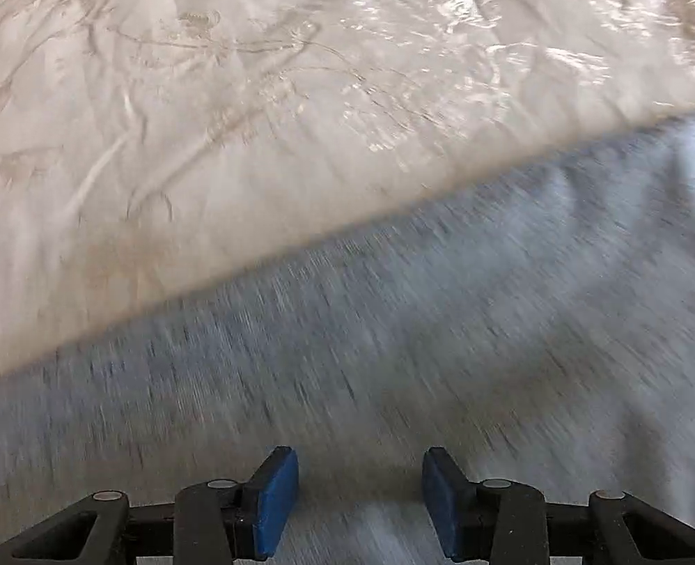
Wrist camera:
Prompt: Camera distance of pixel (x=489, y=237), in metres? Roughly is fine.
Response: Close to 0.22 metres.

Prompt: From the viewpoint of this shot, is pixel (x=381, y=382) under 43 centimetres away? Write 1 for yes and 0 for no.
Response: 1

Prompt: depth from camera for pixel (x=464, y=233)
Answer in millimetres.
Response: It's about 219 millimetres away.

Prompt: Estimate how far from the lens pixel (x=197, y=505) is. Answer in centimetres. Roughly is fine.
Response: Estimated at 9 centimetres.

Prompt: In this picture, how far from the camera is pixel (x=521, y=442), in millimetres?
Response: 162 millimetres, roughly.

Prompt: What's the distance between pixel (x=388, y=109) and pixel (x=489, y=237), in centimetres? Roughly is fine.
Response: ~10 centimetres

